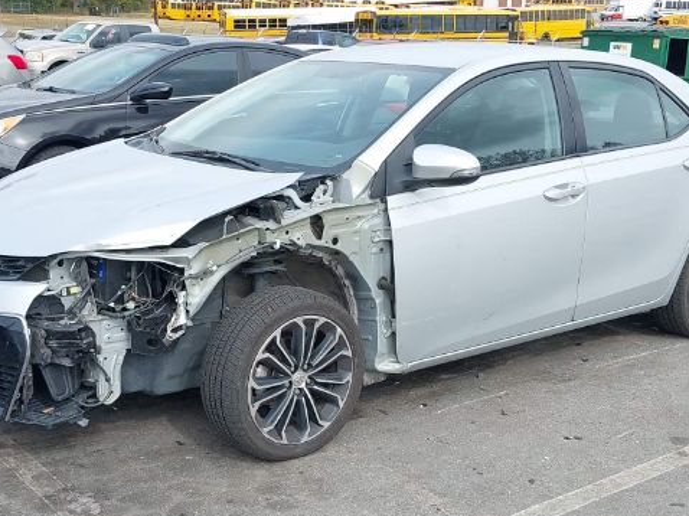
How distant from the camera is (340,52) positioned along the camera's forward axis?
19.6 feet

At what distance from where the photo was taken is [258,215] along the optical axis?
450 centimetres

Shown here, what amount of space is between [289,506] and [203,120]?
2.41 m

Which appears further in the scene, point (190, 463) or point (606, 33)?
point (606, 33)

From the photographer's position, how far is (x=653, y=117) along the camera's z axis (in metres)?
6.02

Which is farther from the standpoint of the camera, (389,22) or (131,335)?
(389,22)

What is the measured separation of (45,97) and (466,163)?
5563 millimetres

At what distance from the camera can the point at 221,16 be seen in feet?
157

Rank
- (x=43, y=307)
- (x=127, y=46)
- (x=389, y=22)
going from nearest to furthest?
1. (x=43, y=307)
2. (x=127, y=46)
3. (x=389, y=22)

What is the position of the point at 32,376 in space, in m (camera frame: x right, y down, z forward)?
(-1.24, 0.47, 4.11)

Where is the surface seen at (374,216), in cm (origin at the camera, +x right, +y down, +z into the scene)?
(13, -18, 470)

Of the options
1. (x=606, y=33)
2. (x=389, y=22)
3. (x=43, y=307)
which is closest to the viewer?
(x=43, y=307)

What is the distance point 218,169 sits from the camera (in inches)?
192

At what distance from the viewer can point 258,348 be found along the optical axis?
4300 mm

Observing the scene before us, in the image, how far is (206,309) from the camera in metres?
4.48

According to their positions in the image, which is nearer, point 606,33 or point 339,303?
point 339,303

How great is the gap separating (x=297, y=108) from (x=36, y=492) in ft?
7.73

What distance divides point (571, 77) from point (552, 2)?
61.1 m

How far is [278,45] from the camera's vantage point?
10.4m

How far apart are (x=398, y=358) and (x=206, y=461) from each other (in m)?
1.01

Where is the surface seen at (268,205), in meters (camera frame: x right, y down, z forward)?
(-0.32, -0.22, 4.47)

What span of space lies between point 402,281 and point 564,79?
1.61m

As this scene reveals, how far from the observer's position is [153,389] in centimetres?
448
